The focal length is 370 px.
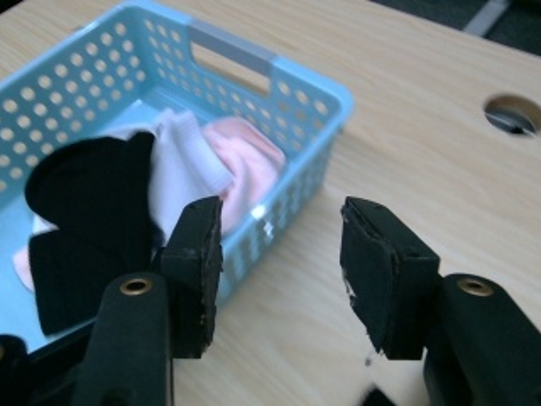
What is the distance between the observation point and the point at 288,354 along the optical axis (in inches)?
8.95

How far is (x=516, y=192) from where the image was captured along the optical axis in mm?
284

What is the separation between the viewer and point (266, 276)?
25.3 centimetres

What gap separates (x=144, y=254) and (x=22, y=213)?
150 mm

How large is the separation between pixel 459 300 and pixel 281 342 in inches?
7.17

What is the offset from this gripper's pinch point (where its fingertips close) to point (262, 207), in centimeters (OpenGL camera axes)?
(-0.6, 0.4, -7.2)

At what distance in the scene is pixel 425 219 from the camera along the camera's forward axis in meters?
0.274

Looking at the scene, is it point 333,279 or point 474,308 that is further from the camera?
point 333,279

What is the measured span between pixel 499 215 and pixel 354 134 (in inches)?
4.85

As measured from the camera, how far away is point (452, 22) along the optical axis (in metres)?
1.378

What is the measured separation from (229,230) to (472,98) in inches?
9.71

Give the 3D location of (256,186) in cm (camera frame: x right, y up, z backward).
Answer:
(-1.1, 1.2, -27.5)

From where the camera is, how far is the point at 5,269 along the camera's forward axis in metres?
0.257

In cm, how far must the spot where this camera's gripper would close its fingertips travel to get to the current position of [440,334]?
5.4

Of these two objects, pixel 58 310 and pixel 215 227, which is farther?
pixel 58 310

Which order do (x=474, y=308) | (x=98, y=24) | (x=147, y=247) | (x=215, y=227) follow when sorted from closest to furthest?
(x=474, y=308) < (x=215, y=227) < (x=147, y=247) < (x=98, y=24)

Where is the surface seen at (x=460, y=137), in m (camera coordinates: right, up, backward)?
(0.156, 0.054, -0.311)

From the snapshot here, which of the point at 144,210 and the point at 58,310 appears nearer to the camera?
the point at 144,210

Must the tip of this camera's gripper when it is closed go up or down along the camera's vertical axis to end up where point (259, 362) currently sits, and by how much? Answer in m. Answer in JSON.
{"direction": "down", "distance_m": 0.092}

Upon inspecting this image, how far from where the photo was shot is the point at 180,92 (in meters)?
0.331

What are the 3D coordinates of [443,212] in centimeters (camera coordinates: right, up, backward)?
(12.7, -0.7, -27.7)

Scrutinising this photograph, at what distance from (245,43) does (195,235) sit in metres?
0.208

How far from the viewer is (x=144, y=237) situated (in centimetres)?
20.5

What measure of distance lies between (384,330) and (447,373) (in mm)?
13

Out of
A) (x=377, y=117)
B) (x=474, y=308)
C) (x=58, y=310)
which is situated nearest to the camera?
(x=474, y=308)

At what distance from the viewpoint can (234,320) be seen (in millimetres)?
238

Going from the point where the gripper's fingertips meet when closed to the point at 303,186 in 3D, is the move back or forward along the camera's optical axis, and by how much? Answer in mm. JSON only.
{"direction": "forward", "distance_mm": 127}
